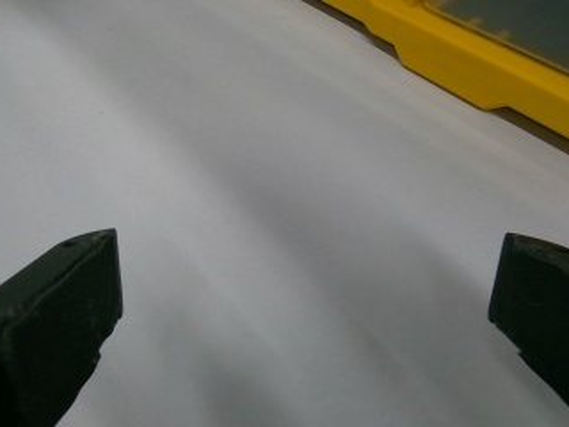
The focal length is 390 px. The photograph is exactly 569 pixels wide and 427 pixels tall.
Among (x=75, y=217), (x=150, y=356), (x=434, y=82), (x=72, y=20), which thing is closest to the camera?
(x=150, y=356)

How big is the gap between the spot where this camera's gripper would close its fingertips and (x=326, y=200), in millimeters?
49

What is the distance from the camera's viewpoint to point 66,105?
186mm

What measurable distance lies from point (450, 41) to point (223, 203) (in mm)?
131

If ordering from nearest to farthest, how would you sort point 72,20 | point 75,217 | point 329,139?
point 75,217 → point 329,139 → point 72,20

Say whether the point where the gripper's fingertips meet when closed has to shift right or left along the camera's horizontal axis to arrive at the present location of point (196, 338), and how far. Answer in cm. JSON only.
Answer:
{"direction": "left", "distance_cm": 3.2}

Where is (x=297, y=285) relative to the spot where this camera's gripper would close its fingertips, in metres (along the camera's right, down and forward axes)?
(0.001, 0.019, 0.024)

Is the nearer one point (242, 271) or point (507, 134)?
point (242, 271)

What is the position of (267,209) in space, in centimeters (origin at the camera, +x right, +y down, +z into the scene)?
(-0.7, -0.2, 15.5)

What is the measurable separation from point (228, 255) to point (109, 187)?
0.200 ft

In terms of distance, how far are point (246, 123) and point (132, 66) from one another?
0.254 ft

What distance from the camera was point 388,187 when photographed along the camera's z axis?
0.163 m

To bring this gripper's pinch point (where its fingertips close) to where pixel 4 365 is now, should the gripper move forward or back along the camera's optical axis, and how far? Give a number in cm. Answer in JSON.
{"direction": "back", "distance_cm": 6.0}

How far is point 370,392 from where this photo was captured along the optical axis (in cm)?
11.8

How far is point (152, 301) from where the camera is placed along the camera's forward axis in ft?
0.431

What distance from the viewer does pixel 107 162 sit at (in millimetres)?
166

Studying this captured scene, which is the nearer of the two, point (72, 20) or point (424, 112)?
point (424, 112)

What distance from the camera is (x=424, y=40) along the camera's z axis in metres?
0.192

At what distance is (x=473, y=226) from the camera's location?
15.3 centimetres

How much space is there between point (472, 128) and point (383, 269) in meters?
0.090

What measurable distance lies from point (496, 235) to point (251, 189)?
0.097 meters

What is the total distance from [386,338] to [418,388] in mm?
17

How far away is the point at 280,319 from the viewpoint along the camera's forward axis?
130 millimetres

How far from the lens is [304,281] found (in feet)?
0.452

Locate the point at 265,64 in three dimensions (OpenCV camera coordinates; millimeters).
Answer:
(-10, -80, 208)

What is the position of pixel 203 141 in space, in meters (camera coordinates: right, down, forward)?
(-0.037, -0.033, 0.175)
